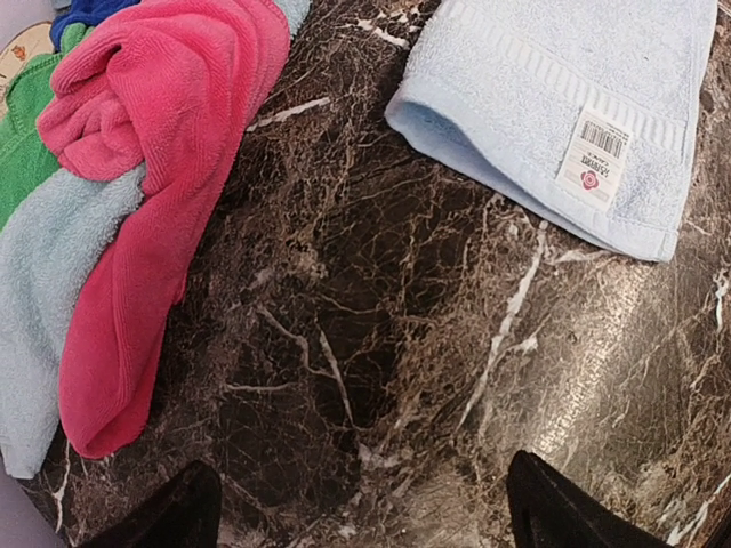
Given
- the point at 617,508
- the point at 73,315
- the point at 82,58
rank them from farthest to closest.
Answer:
1. the point at 73,315
2. the point at 617,508
3. the point at 82,58

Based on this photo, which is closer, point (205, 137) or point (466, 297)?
point (205, 137)

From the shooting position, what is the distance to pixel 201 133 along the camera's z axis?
138 mm

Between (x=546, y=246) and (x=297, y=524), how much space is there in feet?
0.592

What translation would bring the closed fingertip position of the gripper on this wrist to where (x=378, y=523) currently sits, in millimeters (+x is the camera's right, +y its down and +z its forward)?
(9, 64, 68)

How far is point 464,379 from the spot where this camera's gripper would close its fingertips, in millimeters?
85

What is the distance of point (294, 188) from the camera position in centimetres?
19.0

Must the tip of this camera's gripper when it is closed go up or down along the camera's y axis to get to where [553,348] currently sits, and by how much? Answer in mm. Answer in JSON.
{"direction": "up", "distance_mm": 21}

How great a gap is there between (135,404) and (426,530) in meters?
0.160

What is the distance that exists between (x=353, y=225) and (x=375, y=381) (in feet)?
0.238

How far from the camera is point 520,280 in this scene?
16.5 cm

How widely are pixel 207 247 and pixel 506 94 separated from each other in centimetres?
16.9

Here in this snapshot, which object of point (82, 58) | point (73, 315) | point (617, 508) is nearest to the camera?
point (82, 58)

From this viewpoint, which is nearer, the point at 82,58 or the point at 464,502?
the point at 82,58

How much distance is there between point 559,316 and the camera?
0.522 ft

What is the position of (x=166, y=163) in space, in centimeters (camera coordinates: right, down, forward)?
(-7.4, -4.4, 13.7)

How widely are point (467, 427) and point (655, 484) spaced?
110mm

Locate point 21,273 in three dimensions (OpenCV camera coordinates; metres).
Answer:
(-0.179, -0.001, 0.157)

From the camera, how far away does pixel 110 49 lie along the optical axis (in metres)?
0.116

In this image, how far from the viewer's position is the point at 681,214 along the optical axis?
14.3 cm

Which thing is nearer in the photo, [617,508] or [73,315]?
[617,508]

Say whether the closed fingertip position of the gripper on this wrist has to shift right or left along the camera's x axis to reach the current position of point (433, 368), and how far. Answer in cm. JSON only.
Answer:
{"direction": "right", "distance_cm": 3.2}

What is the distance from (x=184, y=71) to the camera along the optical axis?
125 millimetres

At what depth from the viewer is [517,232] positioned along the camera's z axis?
0.550ft

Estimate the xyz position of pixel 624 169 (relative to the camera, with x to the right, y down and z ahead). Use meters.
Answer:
(0.129, -0.051, 0.153)

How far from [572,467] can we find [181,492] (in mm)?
164

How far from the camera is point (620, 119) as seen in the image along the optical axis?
0.513ft
